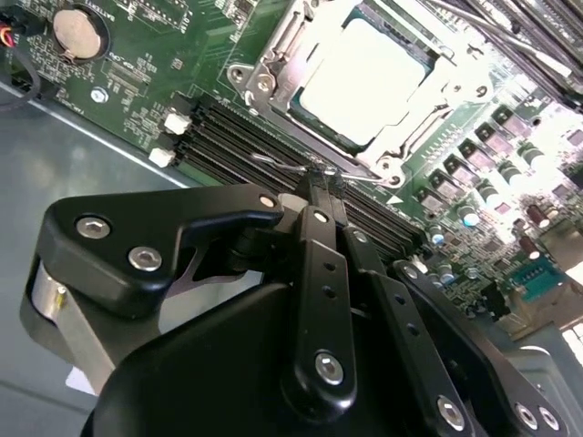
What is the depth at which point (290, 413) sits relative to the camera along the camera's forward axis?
60 mm

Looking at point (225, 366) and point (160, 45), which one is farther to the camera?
point (160, 45)

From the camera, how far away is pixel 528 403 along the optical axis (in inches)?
3.18

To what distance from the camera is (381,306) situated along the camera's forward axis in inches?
3.48

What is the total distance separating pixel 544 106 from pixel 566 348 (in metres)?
0.124

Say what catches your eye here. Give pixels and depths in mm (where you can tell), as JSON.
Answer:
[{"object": "coin cell battery", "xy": [80, 31], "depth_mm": 152}, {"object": "cpu cover", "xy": [274, 66], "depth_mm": 155}, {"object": "thin wire locking lever", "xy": [293, 168]}]

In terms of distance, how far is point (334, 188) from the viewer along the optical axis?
153 millimetres

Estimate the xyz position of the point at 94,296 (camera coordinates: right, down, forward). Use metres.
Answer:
(-0.038, 0.015, 0.069)

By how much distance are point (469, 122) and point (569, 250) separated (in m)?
0.087

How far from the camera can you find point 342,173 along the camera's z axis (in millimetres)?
188

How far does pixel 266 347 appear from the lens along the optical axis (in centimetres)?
7.0

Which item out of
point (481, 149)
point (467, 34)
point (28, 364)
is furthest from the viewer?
point (481, 149)

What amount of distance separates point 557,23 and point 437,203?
88 millimetres

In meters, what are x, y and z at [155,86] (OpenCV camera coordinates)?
(-0.064, -0.062, 0.170)

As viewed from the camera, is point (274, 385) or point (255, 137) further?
point (255, 137)

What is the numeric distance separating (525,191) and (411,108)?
0.266 ft

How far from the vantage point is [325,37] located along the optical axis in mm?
145

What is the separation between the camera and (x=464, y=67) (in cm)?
15.2
